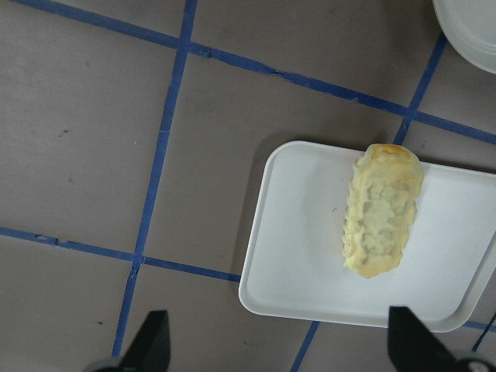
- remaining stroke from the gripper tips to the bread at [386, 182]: 7.3 in
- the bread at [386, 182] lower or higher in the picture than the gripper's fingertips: higher
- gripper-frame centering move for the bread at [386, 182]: right by 4.6 in, up by 1.6 in
